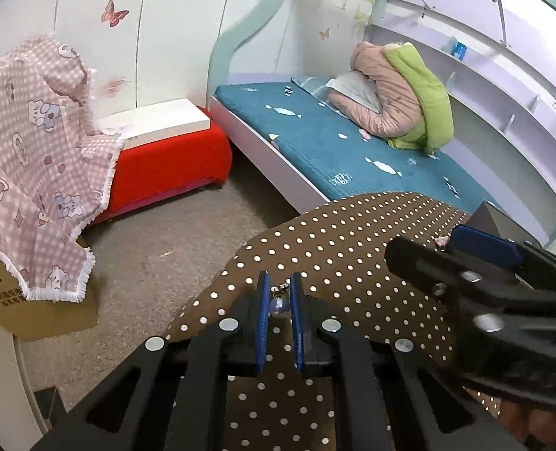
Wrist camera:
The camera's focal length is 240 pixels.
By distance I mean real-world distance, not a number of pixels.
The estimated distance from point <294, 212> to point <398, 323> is 107.4 cm.
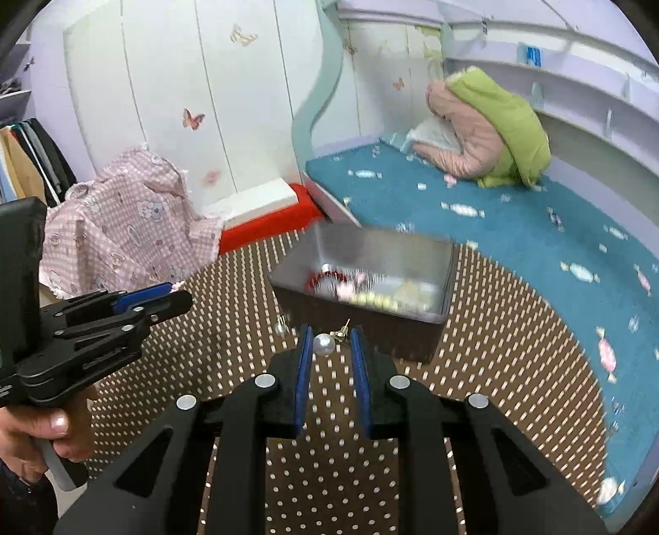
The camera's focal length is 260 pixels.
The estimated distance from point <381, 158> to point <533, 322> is 130.1 cm.
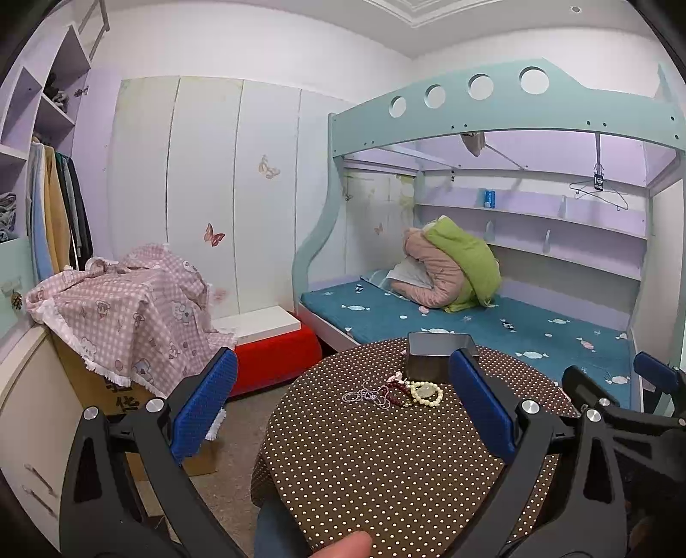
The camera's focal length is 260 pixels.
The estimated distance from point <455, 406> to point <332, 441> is 22.4 cm.
